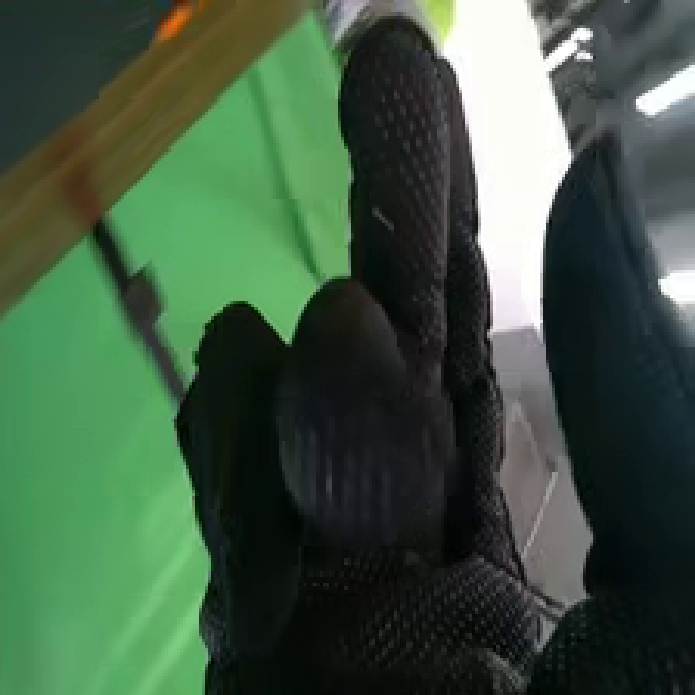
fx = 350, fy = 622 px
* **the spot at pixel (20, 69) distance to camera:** 18cm
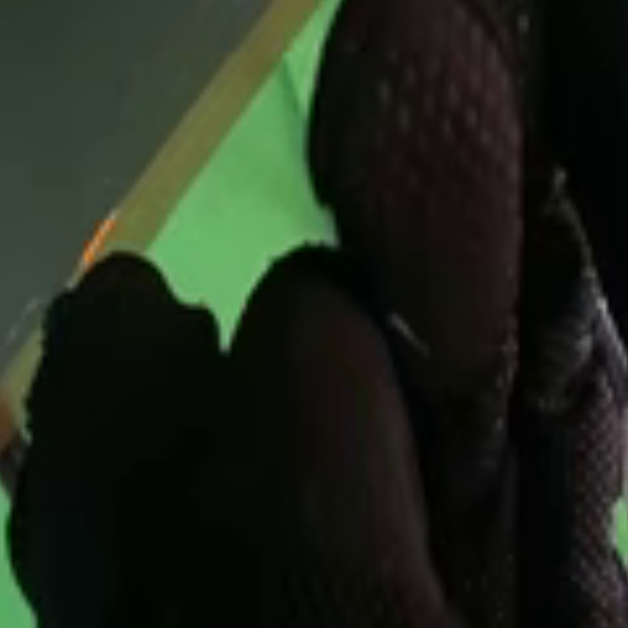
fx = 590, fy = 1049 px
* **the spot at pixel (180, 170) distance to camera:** 37cm
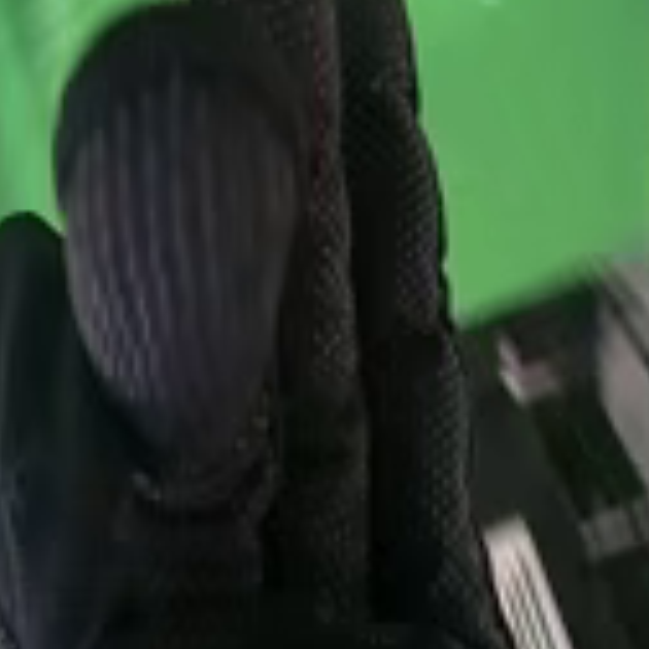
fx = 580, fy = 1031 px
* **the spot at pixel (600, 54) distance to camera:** 126cm
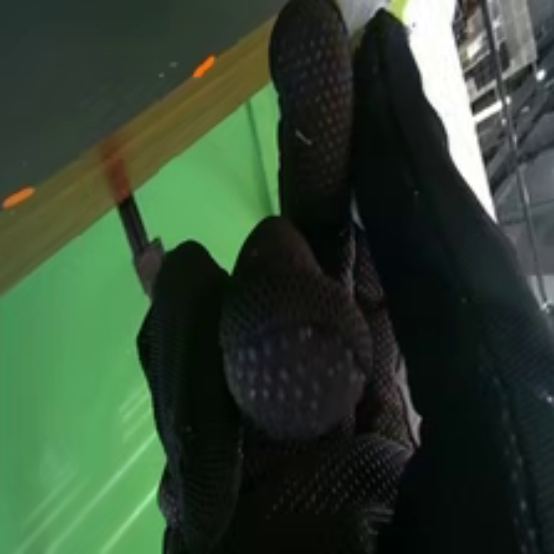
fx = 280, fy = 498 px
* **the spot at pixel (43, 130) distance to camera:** 18cm
